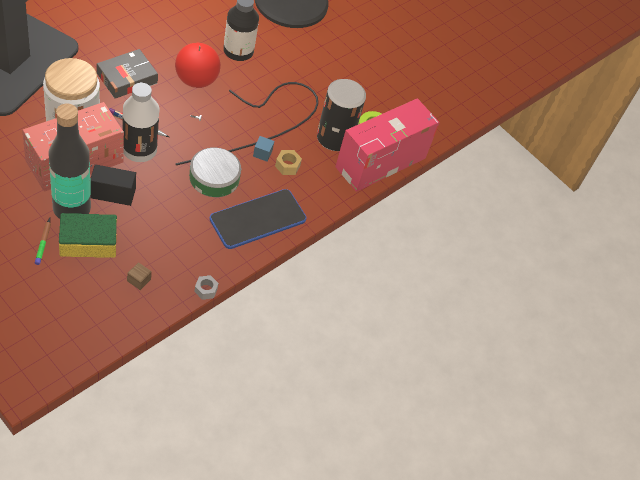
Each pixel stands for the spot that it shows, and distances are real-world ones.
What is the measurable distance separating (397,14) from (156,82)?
522mm

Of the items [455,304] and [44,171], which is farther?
[455,304]

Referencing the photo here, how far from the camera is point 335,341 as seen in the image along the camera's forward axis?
237.6 cm

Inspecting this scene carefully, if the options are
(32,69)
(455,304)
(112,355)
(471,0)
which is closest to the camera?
(112,355)

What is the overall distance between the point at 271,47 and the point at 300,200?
35.9 cm

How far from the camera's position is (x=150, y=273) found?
1588 millimetres

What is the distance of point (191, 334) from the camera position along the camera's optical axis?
7.625 ft

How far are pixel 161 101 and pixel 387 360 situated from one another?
875 mm

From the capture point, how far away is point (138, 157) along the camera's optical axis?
172.4 cm

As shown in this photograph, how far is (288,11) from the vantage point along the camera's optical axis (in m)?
1.977

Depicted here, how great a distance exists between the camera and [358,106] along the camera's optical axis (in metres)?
1.729

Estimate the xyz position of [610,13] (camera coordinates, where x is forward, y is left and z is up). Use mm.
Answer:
(2162, -609, 475)

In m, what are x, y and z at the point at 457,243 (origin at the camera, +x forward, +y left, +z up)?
(2.597, -0.346, -0.009)

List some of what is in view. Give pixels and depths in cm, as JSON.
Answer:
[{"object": "can", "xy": [340, 112], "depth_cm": 173.4}, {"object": "cube", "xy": [139, 276], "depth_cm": 157.6}]

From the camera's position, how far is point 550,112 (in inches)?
105.70

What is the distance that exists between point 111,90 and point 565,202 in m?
1.390

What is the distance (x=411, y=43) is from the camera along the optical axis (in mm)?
2009

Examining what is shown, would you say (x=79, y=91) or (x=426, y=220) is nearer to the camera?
(x=79, y=91)
